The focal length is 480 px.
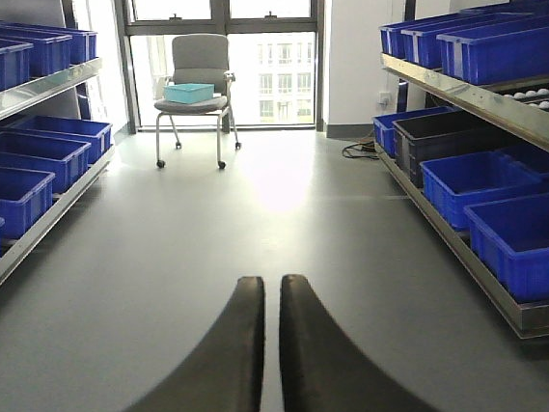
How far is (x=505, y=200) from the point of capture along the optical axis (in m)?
1.541

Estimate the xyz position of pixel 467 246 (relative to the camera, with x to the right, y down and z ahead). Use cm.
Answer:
(65.5, 13.7, 164.6)

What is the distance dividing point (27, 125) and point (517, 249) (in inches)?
101.51

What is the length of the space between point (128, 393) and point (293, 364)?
58.10 inches

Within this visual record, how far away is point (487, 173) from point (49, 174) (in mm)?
1866

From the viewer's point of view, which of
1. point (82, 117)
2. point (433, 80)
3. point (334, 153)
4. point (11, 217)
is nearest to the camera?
point (11, 217)

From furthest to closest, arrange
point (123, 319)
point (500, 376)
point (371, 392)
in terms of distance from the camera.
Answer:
point (123, 319)
point (500, 376)
point (371, 392)

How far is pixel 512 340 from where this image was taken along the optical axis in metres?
1.448

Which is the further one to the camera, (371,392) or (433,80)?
(433,80)

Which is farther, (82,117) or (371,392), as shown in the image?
(82,117)

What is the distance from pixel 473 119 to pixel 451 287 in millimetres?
976

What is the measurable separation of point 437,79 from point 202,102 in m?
1.794

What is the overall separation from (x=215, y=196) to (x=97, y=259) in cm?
84.0

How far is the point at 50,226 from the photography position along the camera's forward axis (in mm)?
2095

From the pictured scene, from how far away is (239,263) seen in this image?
2.021 meters

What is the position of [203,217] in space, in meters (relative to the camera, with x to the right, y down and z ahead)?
(-0.374, 0.061, 2.489)

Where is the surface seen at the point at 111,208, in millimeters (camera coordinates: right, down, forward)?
(-903, 16, 2639)

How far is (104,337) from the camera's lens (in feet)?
5.315

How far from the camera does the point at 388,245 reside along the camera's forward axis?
2051 mm

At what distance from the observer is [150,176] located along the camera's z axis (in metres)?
3.132

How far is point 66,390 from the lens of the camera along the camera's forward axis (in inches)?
55.37

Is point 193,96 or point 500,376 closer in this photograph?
point 500,376

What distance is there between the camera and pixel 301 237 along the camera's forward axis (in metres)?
2.214
